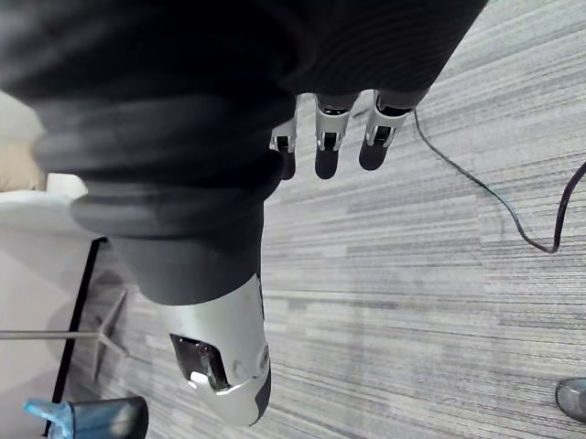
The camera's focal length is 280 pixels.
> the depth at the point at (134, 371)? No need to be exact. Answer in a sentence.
From where the picture was taken, the point at (134, 371) is about 120 cm away.
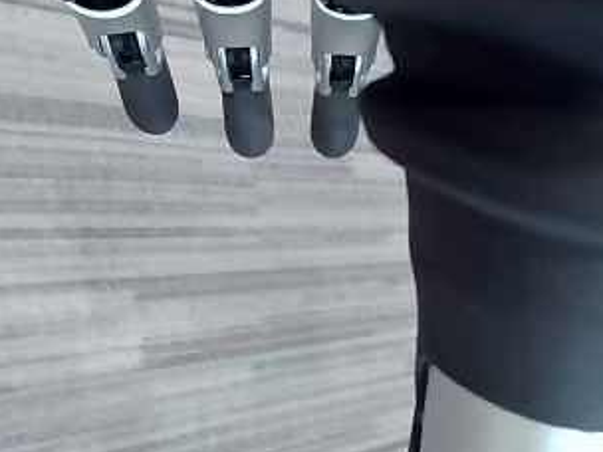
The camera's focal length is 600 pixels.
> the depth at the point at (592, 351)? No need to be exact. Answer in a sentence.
From where the picture was taken, the point at (592, 351) is about 7 cm away.
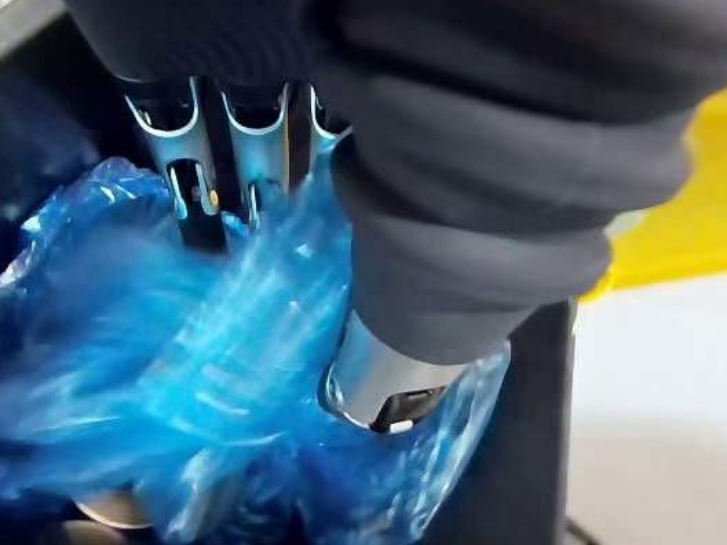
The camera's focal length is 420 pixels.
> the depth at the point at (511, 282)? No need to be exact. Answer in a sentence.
From where the picture was taken, the point at (511, 282) is about 7 cm away.
